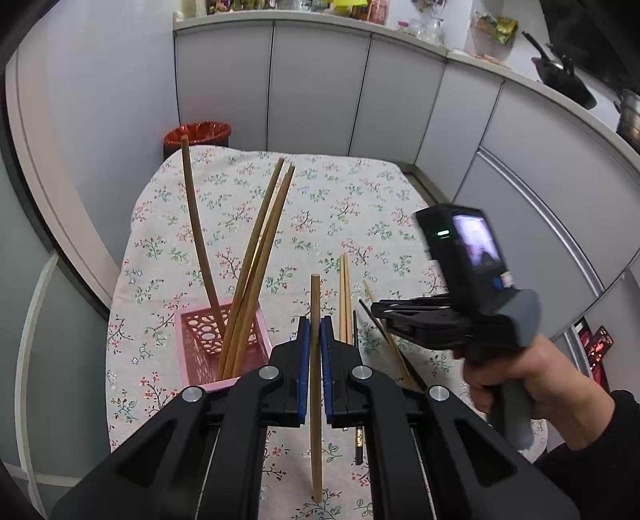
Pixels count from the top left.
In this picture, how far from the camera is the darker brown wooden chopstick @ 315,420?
Roughly 11.4 cm.
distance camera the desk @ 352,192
Roughly 49.8 cm.
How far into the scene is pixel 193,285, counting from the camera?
Roughly 31.2 cm.
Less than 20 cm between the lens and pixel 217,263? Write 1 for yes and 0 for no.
0
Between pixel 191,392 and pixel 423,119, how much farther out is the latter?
Roughly 92.8 cm.
